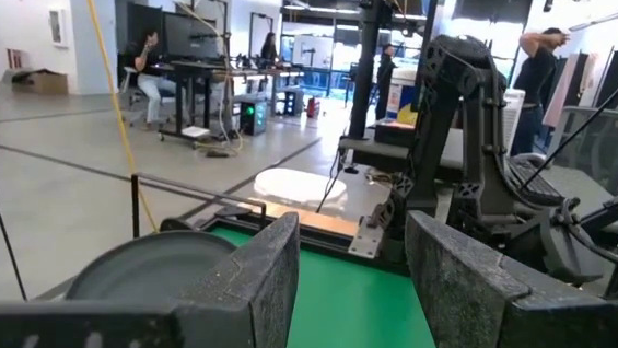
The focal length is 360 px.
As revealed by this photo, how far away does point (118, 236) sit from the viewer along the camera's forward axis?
214.3cm

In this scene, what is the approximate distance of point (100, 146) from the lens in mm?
3605

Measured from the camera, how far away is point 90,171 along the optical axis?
300.2 cm

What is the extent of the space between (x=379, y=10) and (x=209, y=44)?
3456 millimetres

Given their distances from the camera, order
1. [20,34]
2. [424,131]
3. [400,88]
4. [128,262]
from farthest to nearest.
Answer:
[20,34] → [400,88] → [424,131] → [128,262]

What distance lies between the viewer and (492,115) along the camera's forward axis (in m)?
0.475

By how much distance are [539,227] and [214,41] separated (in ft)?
13.612

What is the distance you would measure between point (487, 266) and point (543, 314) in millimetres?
20

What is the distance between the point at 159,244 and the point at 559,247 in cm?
46.3

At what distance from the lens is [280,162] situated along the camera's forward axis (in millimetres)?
3675

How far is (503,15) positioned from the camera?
4.695 metres

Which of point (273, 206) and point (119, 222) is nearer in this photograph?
point (273, 206)

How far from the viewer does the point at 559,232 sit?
1.170 ft

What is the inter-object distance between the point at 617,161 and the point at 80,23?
6339 mm

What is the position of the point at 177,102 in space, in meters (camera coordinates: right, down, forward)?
(-1.407, -0.771, 3.841)

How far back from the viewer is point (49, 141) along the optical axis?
11.805ft

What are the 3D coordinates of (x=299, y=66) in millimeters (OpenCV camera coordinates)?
(-132, -1491, 4893)

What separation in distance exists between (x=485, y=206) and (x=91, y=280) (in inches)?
18.91

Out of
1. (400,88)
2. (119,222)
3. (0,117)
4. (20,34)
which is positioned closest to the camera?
(400,88)

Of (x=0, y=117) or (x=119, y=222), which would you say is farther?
(x=0, y=117)

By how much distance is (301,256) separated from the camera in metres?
0.663

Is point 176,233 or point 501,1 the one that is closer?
point 176,233

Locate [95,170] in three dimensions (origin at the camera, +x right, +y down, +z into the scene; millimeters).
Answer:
(-1791, -33, 3022)
